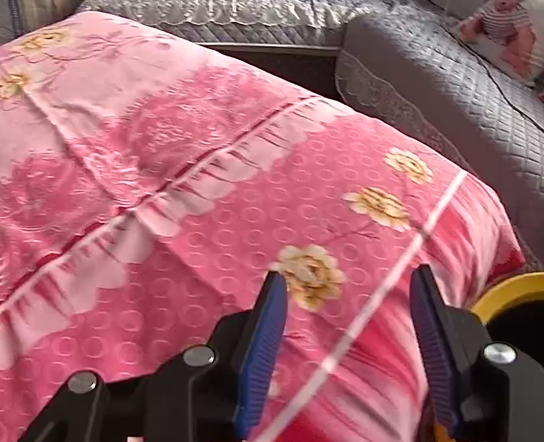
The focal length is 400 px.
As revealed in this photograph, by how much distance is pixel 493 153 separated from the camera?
70.2 centimetres

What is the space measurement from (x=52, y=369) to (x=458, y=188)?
383 millimetres

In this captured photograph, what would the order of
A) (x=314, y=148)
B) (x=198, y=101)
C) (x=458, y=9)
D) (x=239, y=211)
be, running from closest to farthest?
(x=239, y=211), (x=314, y=148), (x=198, y=101), (x=458, y=9)

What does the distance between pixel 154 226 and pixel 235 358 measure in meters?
0.21

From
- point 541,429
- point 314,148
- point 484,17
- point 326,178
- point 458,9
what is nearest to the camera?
point 541,429

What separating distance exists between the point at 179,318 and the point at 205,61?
1.154 feet

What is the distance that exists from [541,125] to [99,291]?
98.3cm

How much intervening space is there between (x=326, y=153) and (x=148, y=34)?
371 mm

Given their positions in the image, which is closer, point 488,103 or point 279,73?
point 488,103

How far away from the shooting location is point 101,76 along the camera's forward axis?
0.43 metres

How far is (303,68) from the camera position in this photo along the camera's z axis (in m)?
1.36

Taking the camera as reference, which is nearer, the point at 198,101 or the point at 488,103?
the point at 198,101

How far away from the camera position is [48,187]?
0.999 ft

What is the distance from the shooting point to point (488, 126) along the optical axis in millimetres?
730

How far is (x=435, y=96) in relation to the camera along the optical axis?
0.86 meters

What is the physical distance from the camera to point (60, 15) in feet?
4.68

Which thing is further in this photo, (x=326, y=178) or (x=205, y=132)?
(x=205, y=132)

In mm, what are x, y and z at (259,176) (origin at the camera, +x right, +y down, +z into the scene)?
(-10, -36, 325)

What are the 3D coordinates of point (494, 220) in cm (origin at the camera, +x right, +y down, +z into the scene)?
(24.4, 0.3, 39.1)

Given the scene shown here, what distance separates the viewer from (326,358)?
21.4 cm

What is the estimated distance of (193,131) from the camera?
374 mm

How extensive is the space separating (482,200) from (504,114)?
539 millimetres

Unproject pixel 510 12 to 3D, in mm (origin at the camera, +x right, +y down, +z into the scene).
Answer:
(767, -690, 1011)
